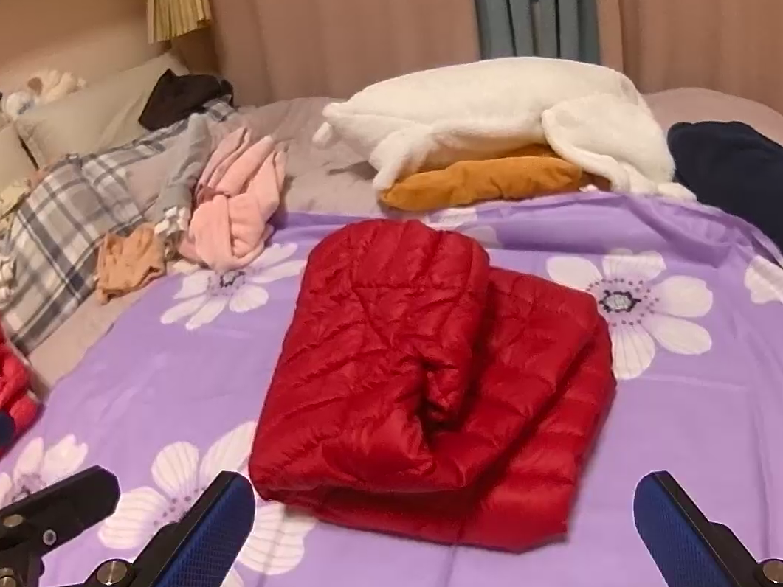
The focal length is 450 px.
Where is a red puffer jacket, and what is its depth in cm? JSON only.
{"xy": [439, 396], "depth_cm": 28.2}
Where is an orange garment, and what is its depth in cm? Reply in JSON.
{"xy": [529, 172], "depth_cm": 60.0}
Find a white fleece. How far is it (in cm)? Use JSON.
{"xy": [496, 106], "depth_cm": 60.6}
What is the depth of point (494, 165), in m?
0.616
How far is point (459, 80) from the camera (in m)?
0.630
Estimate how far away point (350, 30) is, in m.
1.205
